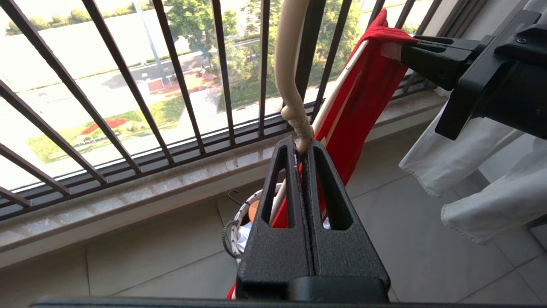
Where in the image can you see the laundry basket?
(233, 239)

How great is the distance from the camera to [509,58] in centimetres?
17.4

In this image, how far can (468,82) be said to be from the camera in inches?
6.75

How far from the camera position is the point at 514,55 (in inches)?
6.73
